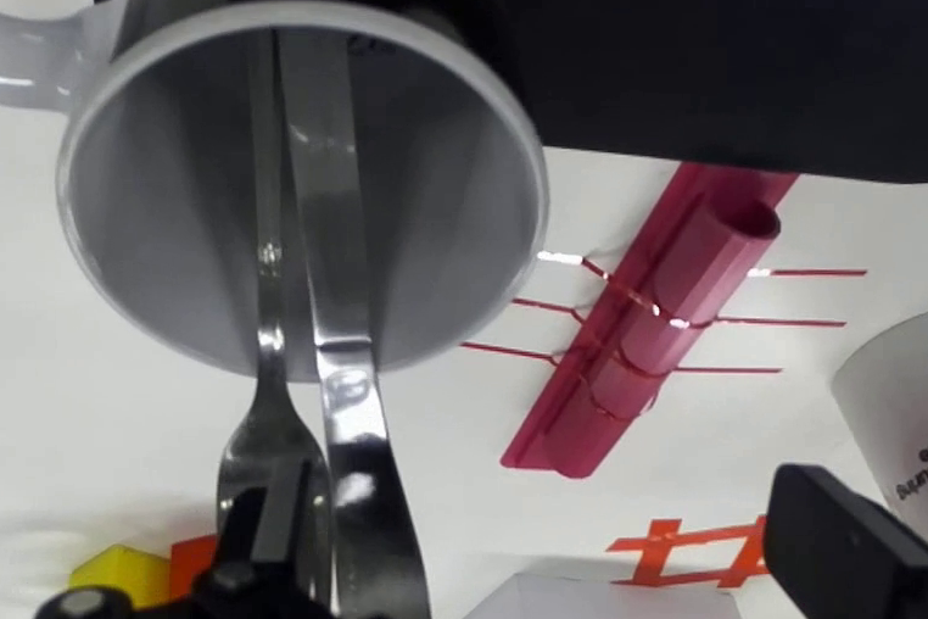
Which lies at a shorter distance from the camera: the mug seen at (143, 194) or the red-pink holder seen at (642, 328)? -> Of the mug seen at (143, 194) and the red-pink holder seen at (642, 328), the lower depth value goes to the mug.
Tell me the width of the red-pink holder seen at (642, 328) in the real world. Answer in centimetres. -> From the image, the width of the red-pink holder seen at (642, 328) is estimated at 3.9cm.
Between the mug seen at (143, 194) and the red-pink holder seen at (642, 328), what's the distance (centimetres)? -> A straight line from the mug seen at (143, 194) to the red-pink holder seen at (642, 328) would be 20.9cm long.
